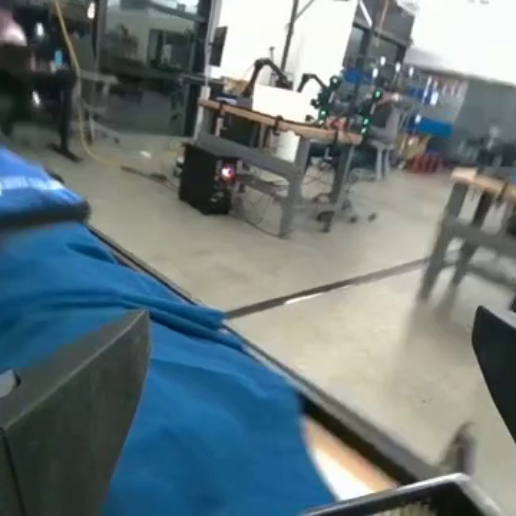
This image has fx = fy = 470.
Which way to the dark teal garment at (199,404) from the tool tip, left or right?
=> left
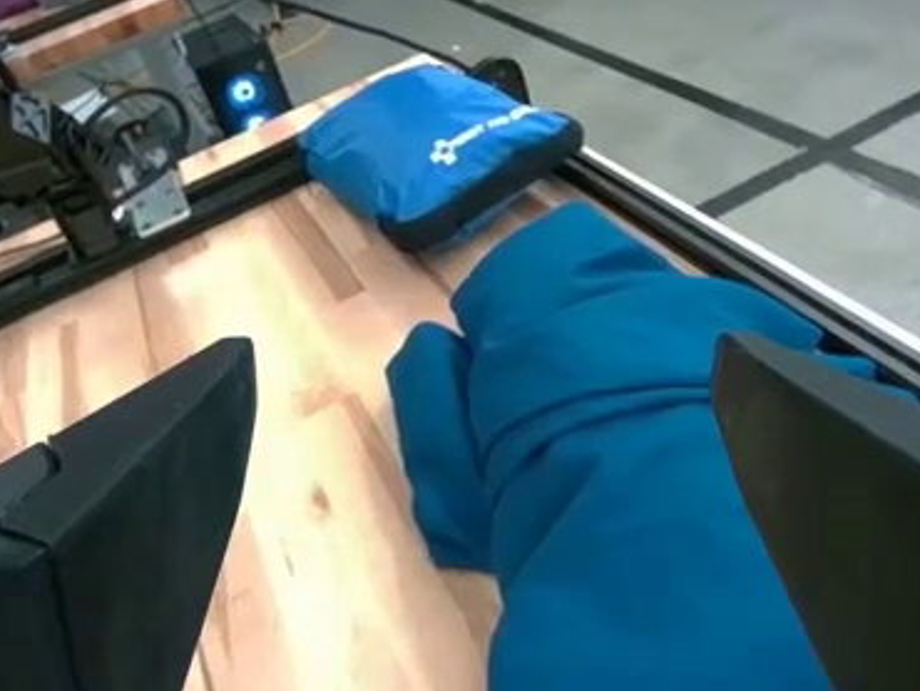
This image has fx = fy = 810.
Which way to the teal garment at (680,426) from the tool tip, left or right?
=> right
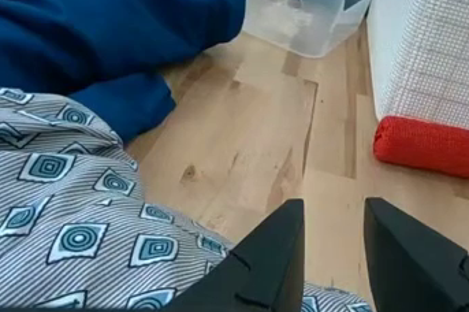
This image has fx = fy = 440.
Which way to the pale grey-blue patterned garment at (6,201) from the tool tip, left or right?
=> left
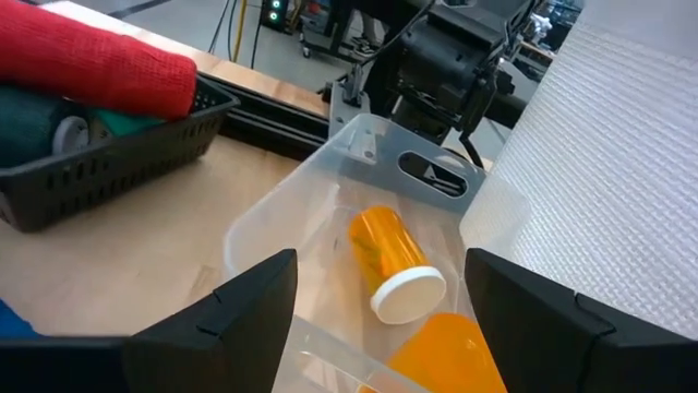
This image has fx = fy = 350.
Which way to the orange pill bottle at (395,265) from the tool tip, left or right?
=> right
